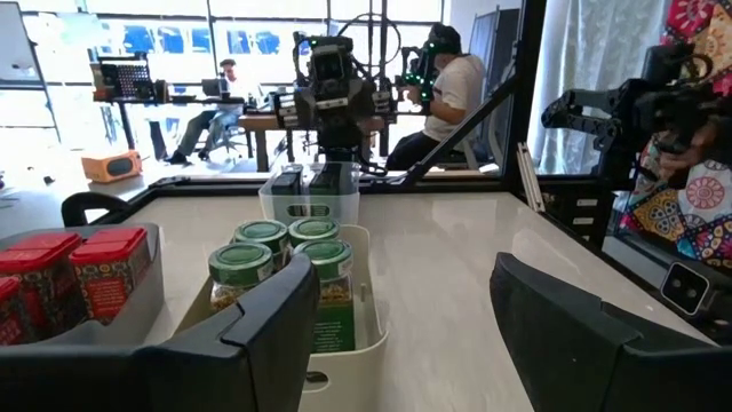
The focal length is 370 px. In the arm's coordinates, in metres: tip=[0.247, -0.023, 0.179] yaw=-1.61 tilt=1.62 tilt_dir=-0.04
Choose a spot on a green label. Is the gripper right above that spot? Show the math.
Green label: at (334, 339)
Where the gripper would land: below the picture
Offset right in the picture ≈ -0.037 m
Offset up in the picture ≈ 0.147 m
Picture right, in the arm's axes = (cos(yaw), sin(yaw)) = (cos(-1.61), sin(-1.61)) = (-0.039, -0.999)
Picture up, in the arm's axes = (-sin(yaw), cos(yaw)) = (0.999, -0.039)
Move = offset right × picture right + offset up × picture up = -0.037 × (-0.039, -0.999) + 0.147 × (0.999, -0.039) = (0.148, 0.031) m
Goal = tip + move = (0.247, -0.023) + (0.148, 0.031) = (0.395, 0.008) m
Distance to move = √(0.148² + 0.031²) = 0.151 m
Lined up (within 0.02 m)? 0.151 ≥ 0.02, so no
